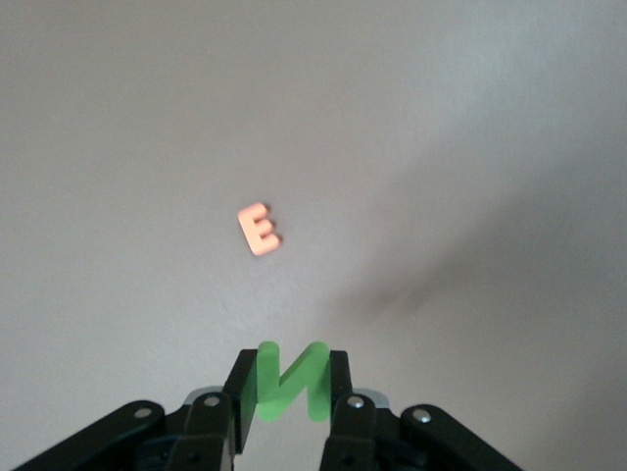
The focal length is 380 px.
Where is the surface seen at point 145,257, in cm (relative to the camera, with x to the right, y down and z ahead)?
(-12.8, 1.3, 28.3)

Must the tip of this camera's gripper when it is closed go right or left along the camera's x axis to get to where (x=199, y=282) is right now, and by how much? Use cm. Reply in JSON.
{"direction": "left", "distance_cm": 7.5}

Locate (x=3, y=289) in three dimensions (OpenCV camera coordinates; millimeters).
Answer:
(-250, 40, 300)

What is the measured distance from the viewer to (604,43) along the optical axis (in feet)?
0.79

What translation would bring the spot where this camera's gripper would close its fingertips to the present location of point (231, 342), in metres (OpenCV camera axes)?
(-0.051, 0.012, 0.109)

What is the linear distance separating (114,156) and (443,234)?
24.9cm

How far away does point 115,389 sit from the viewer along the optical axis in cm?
28.6

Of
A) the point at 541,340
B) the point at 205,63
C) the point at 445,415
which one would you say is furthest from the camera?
the point at 205,63

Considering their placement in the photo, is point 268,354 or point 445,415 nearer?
point 445,415

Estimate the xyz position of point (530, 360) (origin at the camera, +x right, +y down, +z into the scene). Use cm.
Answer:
(13.8, 7.8, 24.4)

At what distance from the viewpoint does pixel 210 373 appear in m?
0.28

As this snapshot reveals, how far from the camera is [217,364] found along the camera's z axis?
0.900ft

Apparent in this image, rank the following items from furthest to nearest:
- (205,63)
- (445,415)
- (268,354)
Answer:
(205,63), (268,354), (445,415)

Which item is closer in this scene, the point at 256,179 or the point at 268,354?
the point at 268,354

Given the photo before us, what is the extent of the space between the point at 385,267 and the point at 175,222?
156 millimetres

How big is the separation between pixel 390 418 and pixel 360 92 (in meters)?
0.21

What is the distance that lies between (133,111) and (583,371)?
0.36m

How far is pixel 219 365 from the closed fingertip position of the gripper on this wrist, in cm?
12.8

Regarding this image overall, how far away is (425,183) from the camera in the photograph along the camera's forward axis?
0.836 ft

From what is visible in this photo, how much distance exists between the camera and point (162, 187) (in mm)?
282

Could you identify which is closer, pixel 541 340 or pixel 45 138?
pixel 541 340

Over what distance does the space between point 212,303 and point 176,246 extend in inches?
1.95

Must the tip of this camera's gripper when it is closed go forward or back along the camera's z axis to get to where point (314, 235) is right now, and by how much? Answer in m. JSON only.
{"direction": "forward", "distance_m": 0.101}

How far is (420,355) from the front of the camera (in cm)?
25.4

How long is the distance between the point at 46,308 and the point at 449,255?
0.31 m

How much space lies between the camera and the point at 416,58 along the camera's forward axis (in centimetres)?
25.7

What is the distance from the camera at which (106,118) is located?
0.29 m
